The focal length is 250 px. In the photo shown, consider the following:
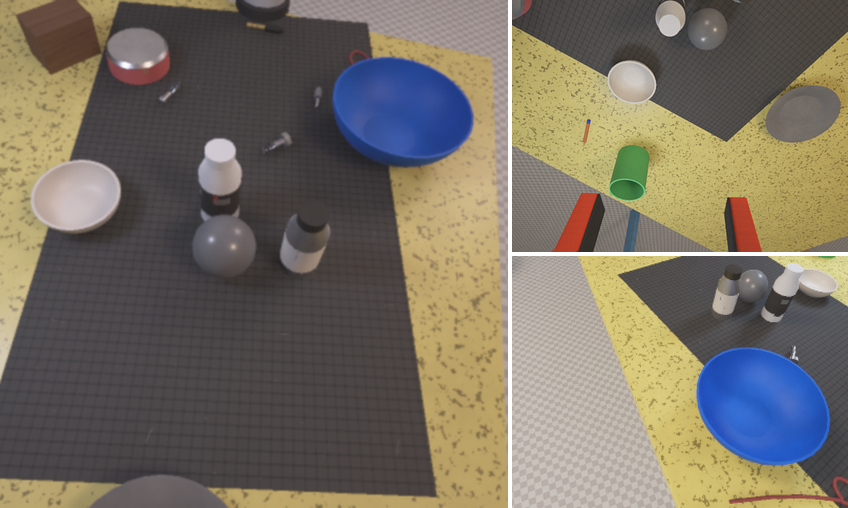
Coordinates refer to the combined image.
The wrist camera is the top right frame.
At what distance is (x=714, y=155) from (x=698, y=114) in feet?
0.48

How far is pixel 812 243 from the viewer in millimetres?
978

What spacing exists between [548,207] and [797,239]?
185.3 centimetres

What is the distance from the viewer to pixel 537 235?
231.1 centimetres

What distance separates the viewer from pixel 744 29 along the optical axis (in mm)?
462

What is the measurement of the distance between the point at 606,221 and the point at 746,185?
5.694 ft

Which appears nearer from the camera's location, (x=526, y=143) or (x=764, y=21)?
(x=764, y=21)

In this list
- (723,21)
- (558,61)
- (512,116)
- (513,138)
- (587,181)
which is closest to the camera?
(723,21)

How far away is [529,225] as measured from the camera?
2.20m

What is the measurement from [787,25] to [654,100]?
298mm

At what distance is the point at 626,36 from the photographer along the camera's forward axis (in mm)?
472

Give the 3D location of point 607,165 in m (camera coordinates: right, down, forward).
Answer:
(-0.200, 0.111, 0.702)

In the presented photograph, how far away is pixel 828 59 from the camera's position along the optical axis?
0.50 meters

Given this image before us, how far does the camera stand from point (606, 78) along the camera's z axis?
0.53m

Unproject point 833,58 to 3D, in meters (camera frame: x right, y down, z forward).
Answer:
(0.302, -0.133, 0.497)

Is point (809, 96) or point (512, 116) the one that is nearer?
point (809, 96)

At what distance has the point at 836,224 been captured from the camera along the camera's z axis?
2.922 ft
